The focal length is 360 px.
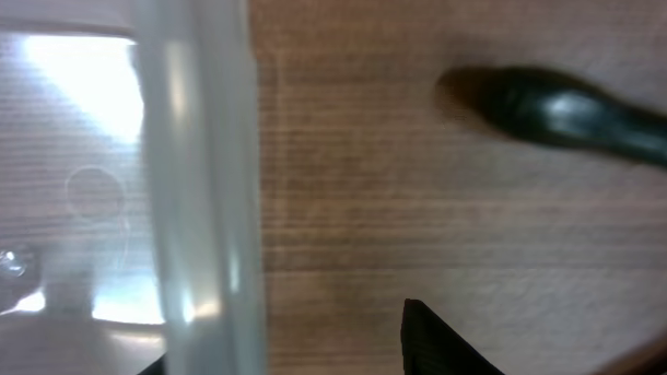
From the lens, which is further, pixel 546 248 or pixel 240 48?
pixel 546 248

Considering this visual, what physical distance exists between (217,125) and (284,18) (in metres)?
0.041

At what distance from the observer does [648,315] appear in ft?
0.501

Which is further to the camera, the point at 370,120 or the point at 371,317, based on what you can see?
the point at 371,317

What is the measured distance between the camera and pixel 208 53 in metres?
0.111

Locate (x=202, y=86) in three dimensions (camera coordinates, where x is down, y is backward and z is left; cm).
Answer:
(-3.3, -11.3, 4.2)

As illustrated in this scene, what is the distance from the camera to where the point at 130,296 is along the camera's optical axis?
5.17 inches

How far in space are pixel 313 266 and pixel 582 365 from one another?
0.128 meters

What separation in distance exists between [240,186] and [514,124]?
0.093 metres

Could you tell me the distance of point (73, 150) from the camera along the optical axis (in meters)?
0.115

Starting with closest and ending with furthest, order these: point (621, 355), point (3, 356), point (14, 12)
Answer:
point (14, 12)
point (3, 356)
point (621, 355)

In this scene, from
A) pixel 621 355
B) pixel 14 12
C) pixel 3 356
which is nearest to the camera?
pixel 14 12

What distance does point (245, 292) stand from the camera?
0.443ft

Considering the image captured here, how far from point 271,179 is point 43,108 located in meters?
0.077

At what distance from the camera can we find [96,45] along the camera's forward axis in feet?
0.351

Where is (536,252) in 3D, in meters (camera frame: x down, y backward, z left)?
(0.025, -0.140, -0.079)

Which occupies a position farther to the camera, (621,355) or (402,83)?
(621,355)

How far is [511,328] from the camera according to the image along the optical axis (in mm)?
149

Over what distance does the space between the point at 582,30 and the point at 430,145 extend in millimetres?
62

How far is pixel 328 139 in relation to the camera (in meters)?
0.122

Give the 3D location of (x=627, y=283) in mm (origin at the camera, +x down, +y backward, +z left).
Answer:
(39, -148, -120)

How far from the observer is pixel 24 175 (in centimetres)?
11.7
